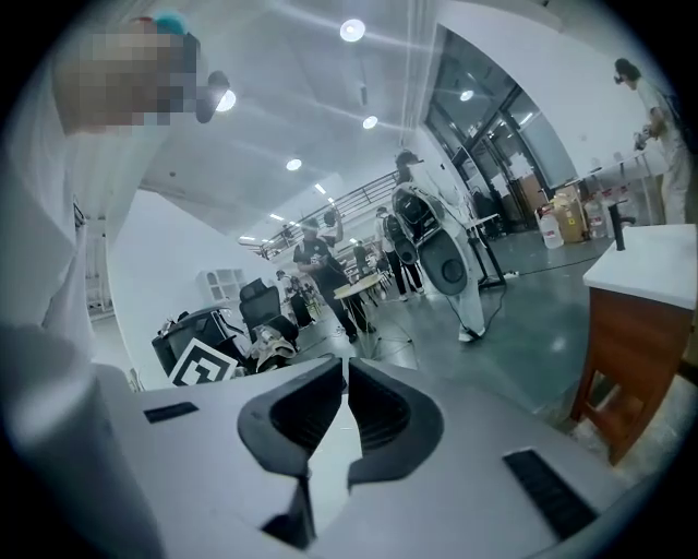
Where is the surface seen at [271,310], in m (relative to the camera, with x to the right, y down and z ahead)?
(-0.805, 0.361, 1.631)

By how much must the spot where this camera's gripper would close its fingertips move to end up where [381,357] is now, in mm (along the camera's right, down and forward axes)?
(325, 706, 1326)

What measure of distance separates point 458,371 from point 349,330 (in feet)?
4.706

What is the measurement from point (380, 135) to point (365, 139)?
22.67 inches

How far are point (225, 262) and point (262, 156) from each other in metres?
3.729

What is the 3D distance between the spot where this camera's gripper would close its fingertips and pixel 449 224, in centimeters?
125.7

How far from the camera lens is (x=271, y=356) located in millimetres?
1190

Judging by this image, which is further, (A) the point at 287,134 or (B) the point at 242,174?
(B) the point at 242,174

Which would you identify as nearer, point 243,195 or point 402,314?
point 402,314

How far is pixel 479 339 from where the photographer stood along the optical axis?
100.4cm

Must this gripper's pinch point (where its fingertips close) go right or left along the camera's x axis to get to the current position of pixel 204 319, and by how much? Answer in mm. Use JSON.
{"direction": "left", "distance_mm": 1326}

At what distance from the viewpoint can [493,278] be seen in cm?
161.4

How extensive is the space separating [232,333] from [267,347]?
55.7cm

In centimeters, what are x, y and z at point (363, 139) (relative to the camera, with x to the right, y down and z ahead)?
(59.7, -494.4, 490.2)

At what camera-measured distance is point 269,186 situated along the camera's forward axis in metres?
5.477

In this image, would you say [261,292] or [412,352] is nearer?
[412,352]

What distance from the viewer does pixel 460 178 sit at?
412.2 cm

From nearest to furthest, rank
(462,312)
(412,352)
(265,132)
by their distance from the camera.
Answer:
(462,312), (412,352), (265,132)

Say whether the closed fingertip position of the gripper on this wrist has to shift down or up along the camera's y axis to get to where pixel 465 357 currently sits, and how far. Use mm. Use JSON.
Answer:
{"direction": "down", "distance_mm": 504}

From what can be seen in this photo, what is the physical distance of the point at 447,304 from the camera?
182.4 centimetres

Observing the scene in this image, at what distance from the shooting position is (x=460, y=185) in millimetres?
4146

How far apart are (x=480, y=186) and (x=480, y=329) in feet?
14.928

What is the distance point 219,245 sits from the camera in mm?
3129

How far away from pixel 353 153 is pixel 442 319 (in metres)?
6.461

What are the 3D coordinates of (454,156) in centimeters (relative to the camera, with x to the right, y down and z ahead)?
(325.3, -364.2, 381.8)

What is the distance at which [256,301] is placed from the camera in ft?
5.396

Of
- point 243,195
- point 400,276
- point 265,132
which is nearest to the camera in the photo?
point 400,276
